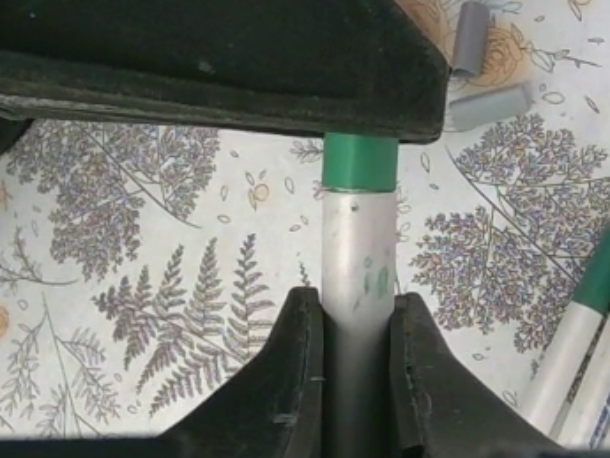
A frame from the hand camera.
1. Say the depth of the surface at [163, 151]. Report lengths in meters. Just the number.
0.373
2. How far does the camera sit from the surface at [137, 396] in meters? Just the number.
0.352
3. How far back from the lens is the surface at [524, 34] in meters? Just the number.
0.305
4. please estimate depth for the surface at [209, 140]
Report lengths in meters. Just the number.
0.363
